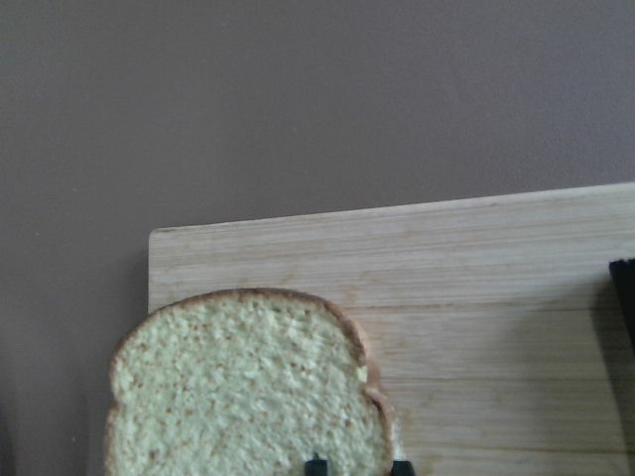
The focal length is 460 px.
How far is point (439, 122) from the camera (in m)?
0.20
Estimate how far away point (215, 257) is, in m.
0.20
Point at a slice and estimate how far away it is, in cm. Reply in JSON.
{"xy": [238, 388], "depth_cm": 16.0}
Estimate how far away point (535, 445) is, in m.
0.15
